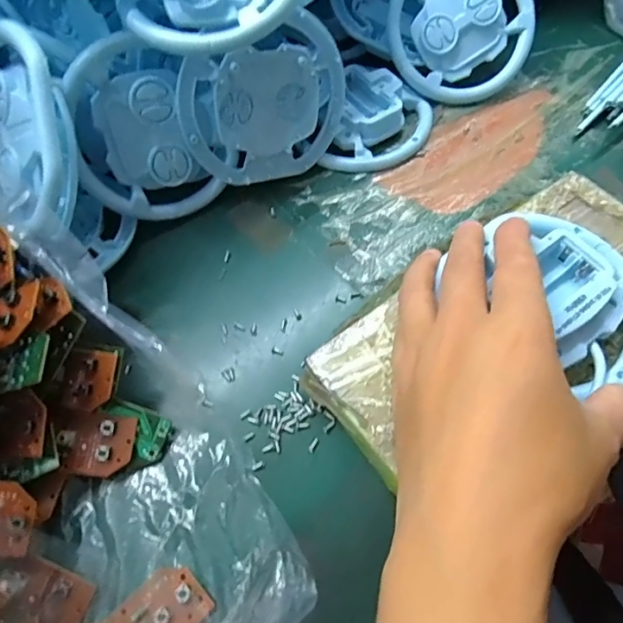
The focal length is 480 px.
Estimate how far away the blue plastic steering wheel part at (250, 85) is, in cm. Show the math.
Edges: (183, 135), (343, 65)
True size: about 10.8 cm
Size in the image = sqrt((343 - 183)^2 + (135 - 65)^2) = 175 px
Depth = focal length * true size / size in the image = 480 * 10.8 / 175 = 29.6 cm
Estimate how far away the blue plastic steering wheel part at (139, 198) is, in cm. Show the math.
Edges: (82, 51), (179, 218)
True size: about 11.5 cm
Size in the image = sqrt((179 - 82)^2 + (218 - 51)^2) = 193 px
Depth = focal length * true size / size in the image = 480 * 11.5 / 193 = 28.6 cm
